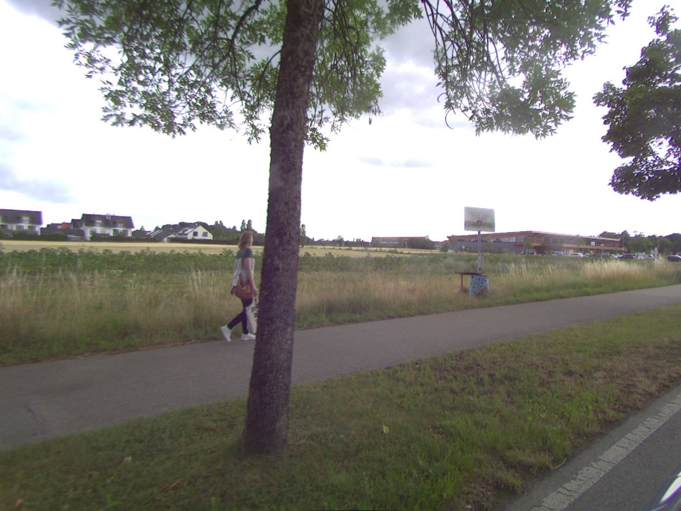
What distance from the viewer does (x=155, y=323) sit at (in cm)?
724

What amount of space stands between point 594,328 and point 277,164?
727cm

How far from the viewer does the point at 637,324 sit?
8196 mm

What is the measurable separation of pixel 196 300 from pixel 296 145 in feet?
29.3

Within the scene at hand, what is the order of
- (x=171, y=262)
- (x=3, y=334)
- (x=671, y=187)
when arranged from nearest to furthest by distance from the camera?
1. (x=3, y=334)
2. (x=671, y=187)
3. (x=171, y=262)

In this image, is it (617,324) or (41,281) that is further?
(41,281)

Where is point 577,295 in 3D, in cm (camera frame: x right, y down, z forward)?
(807, 131, 1407)

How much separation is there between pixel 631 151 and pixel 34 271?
2347 centimetres

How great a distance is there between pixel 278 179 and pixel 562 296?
1354 centimetres

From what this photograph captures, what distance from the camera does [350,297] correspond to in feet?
31.9

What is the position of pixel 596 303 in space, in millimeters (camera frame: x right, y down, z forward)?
(7412, 1328, 11948)

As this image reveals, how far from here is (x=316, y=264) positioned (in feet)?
95.4

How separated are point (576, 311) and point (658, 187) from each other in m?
3.40

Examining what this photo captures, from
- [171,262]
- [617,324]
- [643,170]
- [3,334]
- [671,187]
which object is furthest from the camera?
[171,262]

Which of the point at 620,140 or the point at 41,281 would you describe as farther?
the point at 41,281

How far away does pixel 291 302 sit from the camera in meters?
8.90

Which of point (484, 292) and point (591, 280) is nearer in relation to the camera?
point (484, 292)

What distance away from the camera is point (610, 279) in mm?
17339

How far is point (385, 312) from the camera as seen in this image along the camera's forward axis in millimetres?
9472

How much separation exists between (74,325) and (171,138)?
3.47m

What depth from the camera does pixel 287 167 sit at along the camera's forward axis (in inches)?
111

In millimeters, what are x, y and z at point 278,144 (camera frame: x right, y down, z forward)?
(-407, -713, 2818)

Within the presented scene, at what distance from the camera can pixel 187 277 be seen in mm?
17713
